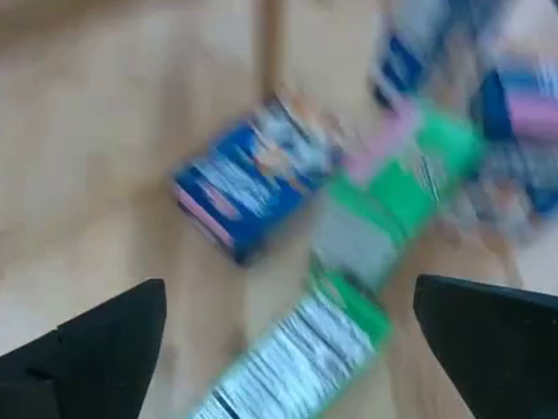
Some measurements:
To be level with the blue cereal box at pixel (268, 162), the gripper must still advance 19 centimetres.
